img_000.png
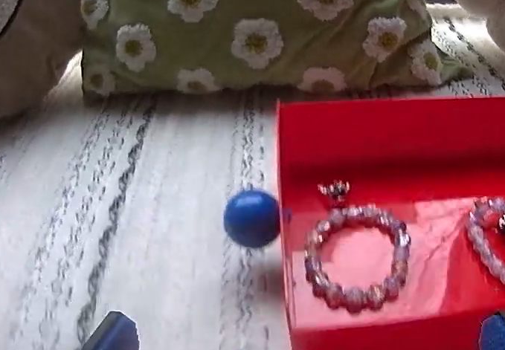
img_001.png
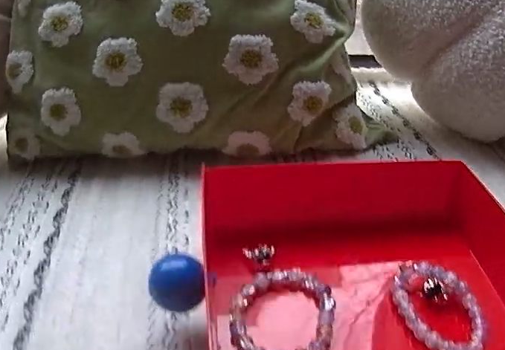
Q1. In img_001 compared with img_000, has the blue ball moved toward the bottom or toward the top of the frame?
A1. toward the bottom

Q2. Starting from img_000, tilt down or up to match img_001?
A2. up

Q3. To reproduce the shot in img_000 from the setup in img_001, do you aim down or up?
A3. down

